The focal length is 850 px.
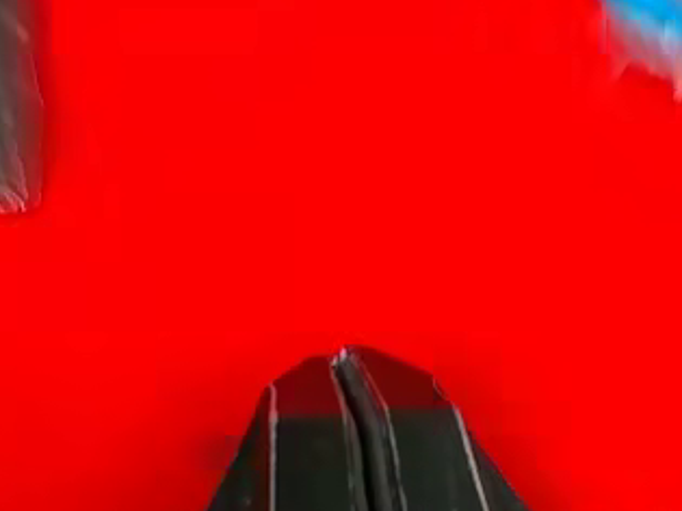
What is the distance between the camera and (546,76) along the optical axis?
138 mm

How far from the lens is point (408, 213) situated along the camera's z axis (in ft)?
0.397

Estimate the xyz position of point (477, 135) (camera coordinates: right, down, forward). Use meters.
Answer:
(0.020, -0.018, 0.131)

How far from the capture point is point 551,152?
0.130 m

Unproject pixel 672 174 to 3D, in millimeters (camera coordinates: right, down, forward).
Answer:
(49, -12, 129)

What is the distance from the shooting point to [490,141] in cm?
13.0

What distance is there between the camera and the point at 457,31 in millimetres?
143

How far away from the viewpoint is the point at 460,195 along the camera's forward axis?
0.405ft

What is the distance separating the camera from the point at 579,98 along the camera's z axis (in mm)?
136

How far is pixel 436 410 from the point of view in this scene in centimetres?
7.5

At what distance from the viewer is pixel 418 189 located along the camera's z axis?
124 millimetres

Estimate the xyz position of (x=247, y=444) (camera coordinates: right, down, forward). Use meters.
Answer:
(-0.008, 0.017, 0.075)
